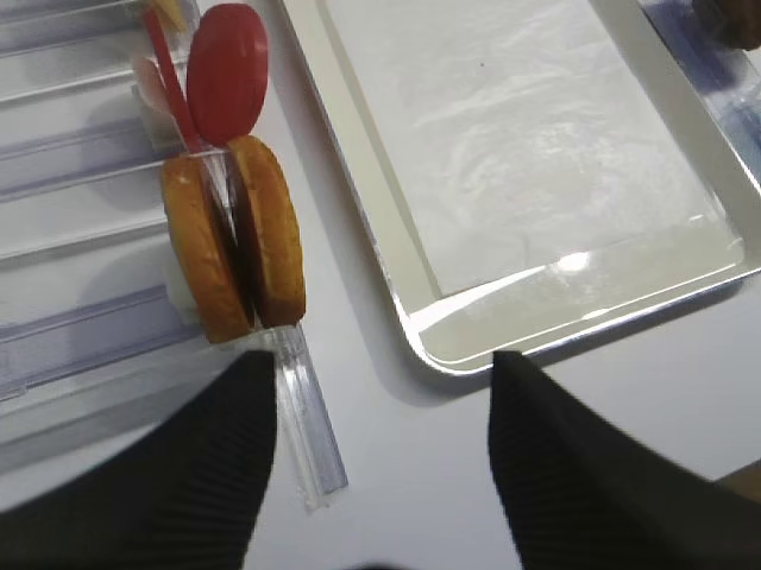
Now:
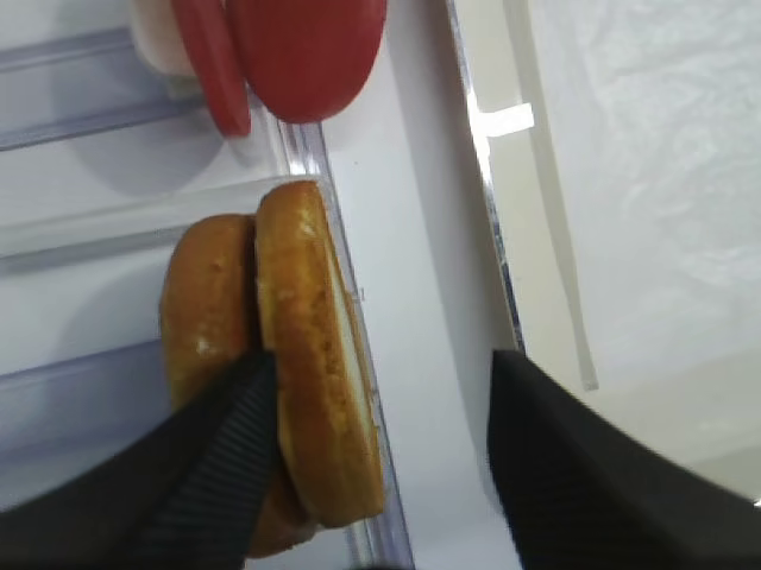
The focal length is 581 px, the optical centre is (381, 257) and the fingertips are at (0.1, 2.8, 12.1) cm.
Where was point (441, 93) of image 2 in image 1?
[315, 127]
